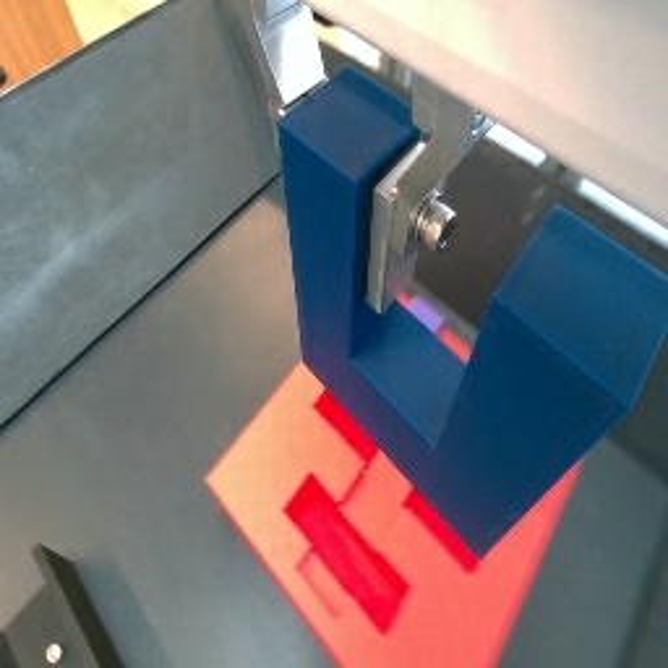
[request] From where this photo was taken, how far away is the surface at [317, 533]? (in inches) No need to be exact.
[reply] 13 inches.
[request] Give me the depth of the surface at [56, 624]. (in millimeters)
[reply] 338 millimeters.
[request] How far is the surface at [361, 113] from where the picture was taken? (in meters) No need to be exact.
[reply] 0.12 meters.
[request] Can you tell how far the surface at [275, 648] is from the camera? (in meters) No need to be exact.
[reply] 0.33 meters.
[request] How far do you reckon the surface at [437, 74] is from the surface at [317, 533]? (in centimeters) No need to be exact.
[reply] 29 centimeters.
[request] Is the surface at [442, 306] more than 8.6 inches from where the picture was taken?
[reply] Yes.
